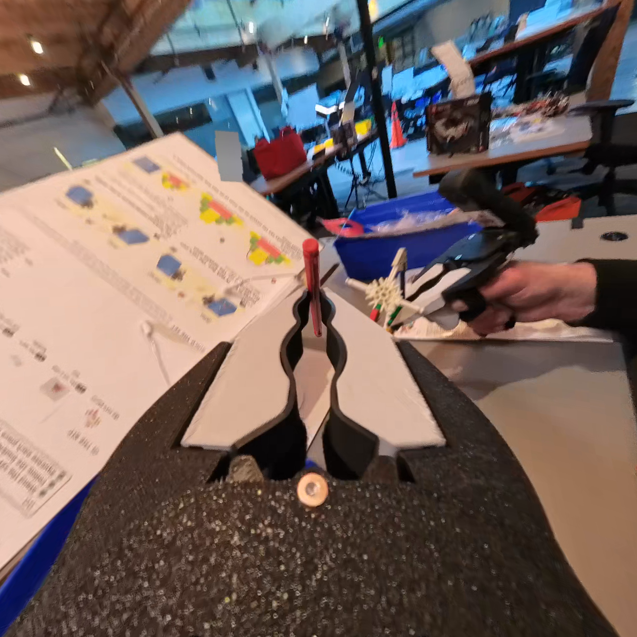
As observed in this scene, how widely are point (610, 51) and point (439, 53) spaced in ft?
7.132

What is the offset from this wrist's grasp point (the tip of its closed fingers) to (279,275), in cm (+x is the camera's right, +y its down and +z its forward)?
(-5.2, -4.2, 20.7)

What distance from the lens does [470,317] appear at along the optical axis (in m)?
0.306

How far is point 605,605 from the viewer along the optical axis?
0.630 ft

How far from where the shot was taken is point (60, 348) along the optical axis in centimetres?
24.0

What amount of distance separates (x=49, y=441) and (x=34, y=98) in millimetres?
7931

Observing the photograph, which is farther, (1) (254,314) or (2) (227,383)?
(1) (254,314)

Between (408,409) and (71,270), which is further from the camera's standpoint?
(71,270)

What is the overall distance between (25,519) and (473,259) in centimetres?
44.1

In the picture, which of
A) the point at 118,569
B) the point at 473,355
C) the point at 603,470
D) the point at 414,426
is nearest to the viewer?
the point at 118,569

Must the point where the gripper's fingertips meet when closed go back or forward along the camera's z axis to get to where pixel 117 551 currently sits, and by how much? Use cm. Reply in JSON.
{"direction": "back", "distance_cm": 10.8}

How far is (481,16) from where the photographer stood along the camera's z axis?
4868mm

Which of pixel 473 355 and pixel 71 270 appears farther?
pixel 473 355

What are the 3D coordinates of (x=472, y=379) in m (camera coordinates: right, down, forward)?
(0.203, 0.080, 0.353)

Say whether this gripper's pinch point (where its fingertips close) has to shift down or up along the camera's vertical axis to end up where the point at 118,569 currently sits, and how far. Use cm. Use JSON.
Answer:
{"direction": "down", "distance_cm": 5.5}

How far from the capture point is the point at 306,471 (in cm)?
30.1

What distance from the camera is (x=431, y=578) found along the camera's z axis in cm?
4.1

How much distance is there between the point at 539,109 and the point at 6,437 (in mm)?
2633

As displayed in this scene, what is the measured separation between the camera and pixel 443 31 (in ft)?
16.019

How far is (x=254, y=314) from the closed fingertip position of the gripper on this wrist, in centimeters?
18.6

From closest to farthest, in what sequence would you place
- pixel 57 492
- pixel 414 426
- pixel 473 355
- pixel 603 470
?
1. pixel 414 426
2. pixel 57 492
3. pixel 603 470
4. pixel 473 355

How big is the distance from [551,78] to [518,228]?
3.084 m

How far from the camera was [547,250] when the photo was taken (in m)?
0.495

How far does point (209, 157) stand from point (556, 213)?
1856 mm

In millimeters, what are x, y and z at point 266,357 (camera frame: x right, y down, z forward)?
(-17, 13, 88)

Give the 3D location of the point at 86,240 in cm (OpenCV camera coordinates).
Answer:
(-25.2, -8.4, 29.0)

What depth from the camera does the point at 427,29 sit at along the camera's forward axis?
488.0 centimetres
